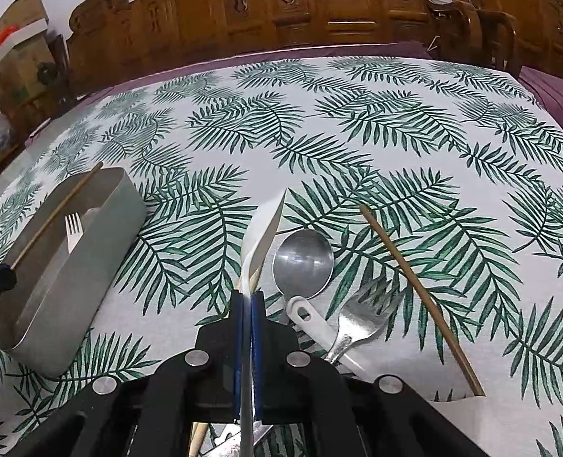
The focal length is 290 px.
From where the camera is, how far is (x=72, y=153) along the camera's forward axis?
1.581 feet

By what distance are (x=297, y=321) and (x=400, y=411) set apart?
11.7 centimetres

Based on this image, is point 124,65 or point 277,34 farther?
point 124,65

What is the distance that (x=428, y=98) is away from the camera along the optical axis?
371 mm

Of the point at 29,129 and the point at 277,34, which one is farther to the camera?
the point at 29,129

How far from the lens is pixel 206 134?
1.271 ft

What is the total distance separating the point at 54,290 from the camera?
0.544ft

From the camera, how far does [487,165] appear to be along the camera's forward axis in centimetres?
25.4

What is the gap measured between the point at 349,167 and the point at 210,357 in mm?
243

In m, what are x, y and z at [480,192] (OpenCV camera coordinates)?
(0.190, -0.034, 0.232)

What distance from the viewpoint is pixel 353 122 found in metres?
0.343

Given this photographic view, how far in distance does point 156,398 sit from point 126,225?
0.228m

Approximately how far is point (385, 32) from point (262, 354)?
1275mm

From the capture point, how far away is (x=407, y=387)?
0.218 feet

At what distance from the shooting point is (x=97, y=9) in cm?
113.4

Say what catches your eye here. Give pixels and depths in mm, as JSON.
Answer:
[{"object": "pale chopstick", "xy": [199, 440], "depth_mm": 136}]

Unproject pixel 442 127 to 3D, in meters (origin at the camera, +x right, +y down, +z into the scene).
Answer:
(0.202, -0.122, 0.311)

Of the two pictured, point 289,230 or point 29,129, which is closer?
point 289,230
